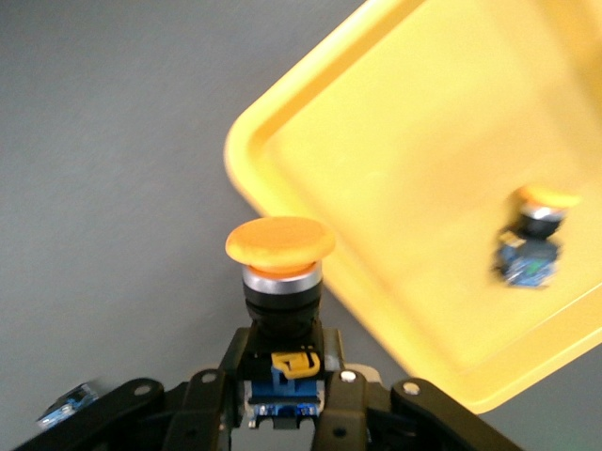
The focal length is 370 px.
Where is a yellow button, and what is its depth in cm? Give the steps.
Location: (283, 246)
Opposite edges: (226, 246), (333, 246)
Span in the image = 333 - 226 = 107 px
Physical span ≈ 3.8 cm
Distance = focal length · physical span / span in the image = 370 · 3.8 / 107 = 13.1 cm
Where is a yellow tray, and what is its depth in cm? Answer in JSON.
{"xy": [404, 132], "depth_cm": 27.9}
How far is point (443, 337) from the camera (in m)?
0.338
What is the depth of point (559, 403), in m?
0.368
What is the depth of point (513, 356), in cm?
33.3
